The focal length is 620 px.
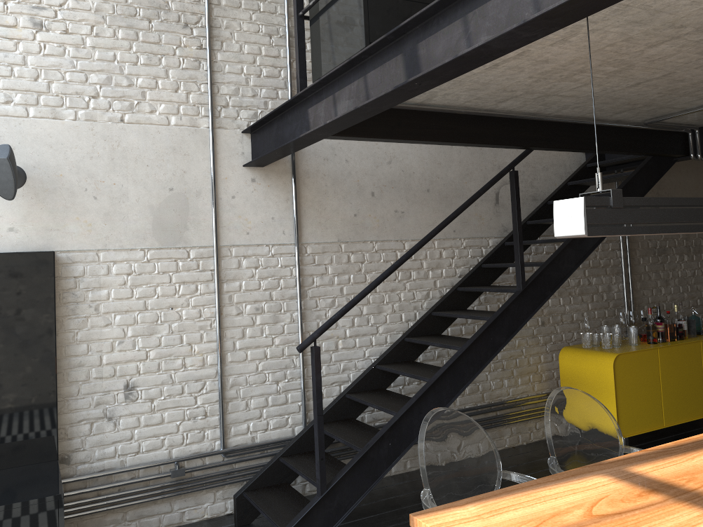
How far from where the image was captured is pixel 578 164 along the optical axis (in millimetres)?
5631

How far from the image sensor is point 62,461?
3649 millimetres

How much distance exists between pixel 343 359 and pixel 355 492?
1.15 metres

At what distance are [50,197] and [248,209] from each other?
47.6 inches

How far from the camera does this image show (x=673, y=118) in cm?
431

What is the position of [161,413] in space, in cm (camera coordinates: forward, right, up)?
(391, -118, -93)

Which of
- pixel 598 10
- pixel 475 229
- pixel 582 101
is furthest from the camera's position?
pixel 475 229

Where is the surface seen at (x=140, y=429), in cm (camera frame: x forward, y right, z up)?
(385, -128, -101)

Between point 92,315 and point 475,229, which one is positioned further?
point 475,229

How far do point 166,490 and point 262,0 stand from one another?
10.8 feet

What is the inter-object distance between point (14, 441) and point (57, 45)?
229cm

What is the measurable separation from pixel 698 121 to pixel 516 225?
1704 millimetres

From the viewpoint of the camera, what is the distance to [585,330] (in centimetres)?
531

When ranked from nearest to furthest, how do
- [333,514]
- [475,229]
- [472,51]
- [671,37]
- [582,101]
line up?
[472,51] → [671,37] → [333,514] → [582,101] → [475,229]

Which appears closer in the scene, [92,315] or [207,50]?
[92,315]

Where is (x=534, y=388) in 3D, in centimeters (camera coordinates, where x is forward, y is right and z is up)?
(532, 154, -105)

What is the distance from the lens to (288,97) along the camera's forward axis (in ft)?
14.1

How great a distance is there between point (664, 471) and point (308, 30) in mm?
3524

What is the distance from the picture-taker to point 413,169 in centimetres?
480

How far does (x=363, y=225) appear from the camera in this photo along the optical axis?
15.0ft

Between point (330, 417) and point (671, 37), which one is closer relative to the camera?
point (671, 37)

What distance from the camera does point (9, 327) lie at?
11.3ft

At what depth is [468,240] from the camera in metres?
5.03
